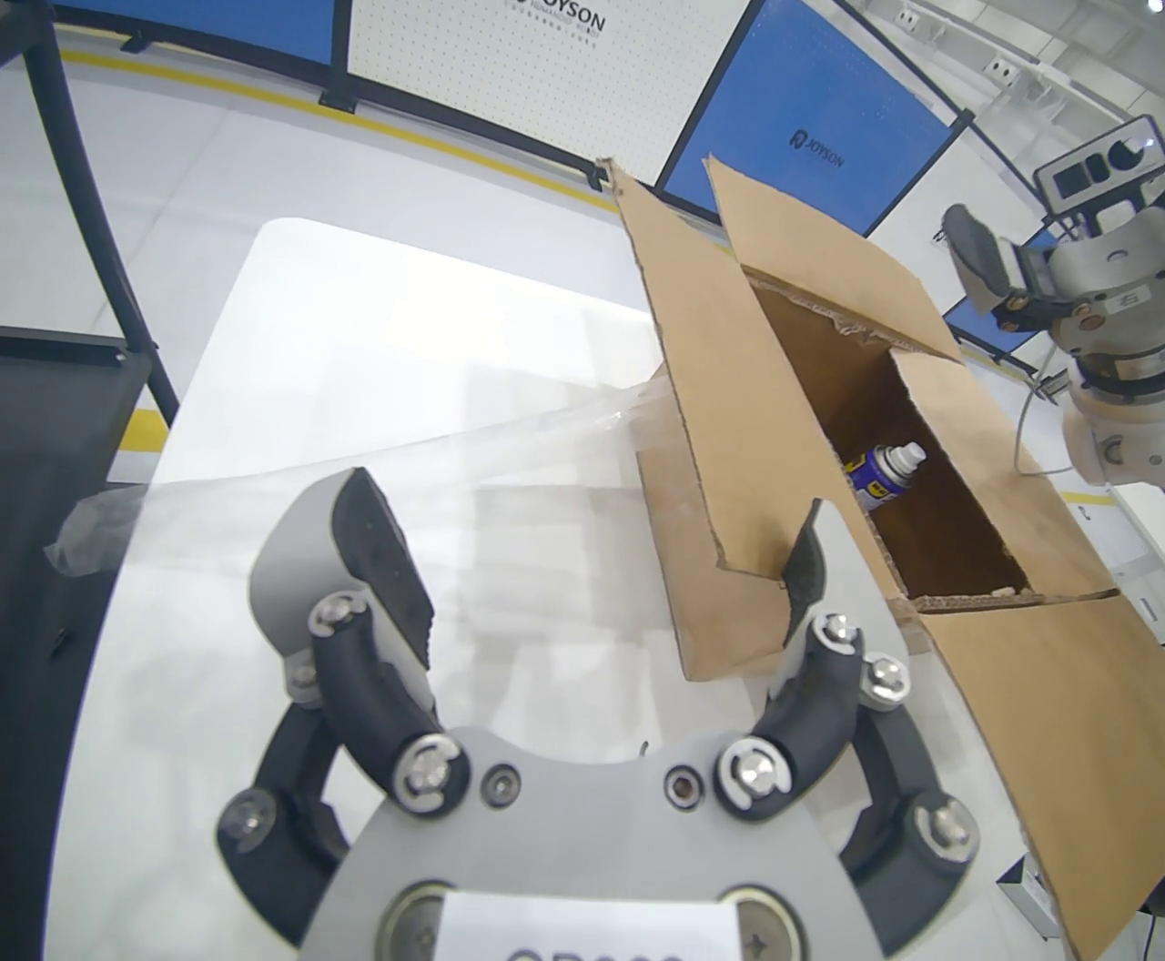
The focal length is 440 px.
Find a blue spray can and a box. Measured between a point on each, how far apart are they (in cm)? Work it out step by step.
Blue spray can: at (879, 475), depth ≈ 35.4 cm
Box: at (806, 348), depth ≈ 35.3 cm
Gap in the image plane ≈ 12.1 cm
Depth gap = 35.4 - 35.3 = 0.1 cm
Total distance = sqrt(gap in the image plane^2 + depth gap^2) = sqrt(12.1^2 + 0.1^2) = 12.1 cm
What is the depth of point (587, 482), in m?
0.35
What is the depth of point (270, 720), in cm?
19.3
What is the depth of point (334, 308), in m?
0.34
